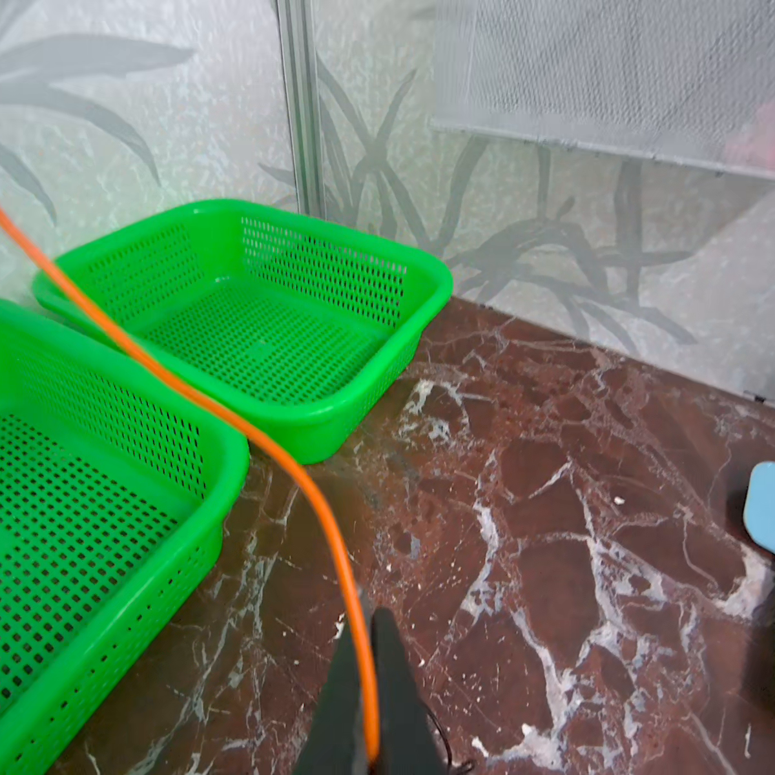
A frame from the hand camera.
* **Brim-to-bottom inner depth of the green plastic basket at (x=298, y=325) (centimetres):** 9.1
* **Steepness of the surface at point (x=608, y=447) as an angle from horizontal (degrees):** 0
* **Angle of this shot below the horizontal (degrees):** 42
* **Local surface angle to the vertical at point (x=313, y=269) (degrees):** 12
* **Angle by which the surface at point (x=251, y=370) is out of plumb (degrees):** 89
